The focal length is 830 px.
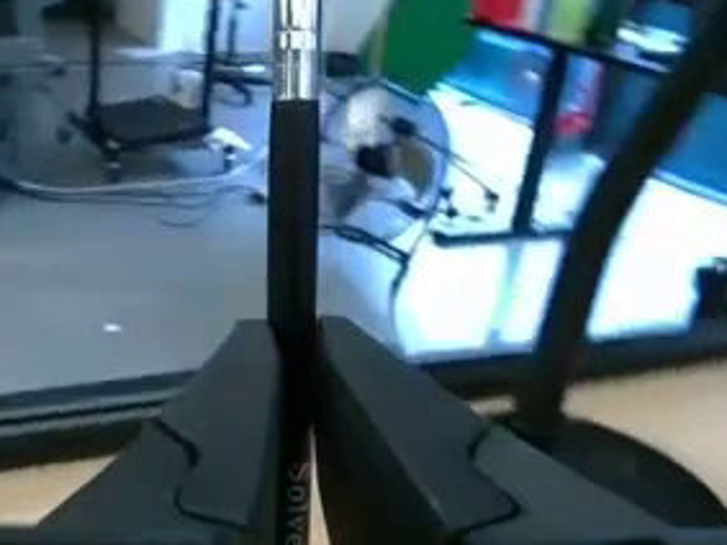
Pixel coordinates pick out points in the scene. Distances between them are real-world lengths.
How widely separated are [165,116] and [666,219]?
6.716 ft

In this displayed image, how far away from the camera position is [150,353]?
2.062 metres

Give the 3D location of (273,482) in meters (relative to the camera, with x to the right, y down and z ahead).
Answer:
(-0.008, 0.019, 0.075)

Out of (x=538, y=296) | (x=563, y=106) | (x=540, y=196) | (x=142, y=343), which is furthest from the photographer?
(x=540, y=196)

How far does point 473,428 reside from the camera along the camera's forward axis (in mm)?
77

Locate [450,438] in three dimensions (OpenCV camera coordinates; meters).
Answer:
(0.007, 0.014, 0.075)

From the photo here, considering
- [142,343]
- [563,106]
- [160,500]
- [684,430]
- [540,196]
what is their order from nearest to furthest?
1. [160,500]
2. [684,430]
3. [142,343]
4. [563,106]
5. [540,196]

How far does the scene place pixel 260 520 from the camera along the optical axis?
6.6 centimetres

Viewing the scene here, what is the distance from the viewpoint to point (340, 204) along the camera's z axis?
2.885 meters

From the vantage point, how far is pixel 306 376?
0.097 m

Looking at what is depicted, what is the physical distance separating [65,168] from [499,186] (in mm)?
1730

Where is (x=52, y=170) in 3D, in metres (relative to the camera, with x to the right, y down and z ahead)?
(-1.216, -0.395, 3.096)

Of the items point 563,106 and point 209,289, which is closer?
point 209,289

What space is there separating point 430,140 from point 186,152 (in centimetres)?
112.0

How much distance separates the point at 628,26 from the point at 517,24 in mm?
335

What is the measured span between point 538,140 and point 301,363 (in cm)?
314.1

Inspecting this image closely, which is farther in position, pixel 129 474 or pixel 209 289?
pixel 209 289

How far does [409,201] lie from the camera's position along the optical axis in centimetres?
285.4

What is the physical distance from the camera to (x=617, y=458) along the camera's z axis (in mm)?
425

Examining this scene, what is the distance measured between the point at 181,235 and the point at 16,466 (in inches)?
96.12

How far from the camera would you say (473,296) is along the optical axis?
2.745 metres

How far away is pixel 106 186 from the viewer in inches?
119.41

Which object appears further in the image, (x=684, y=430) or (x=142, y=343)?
(x=142, y=343)
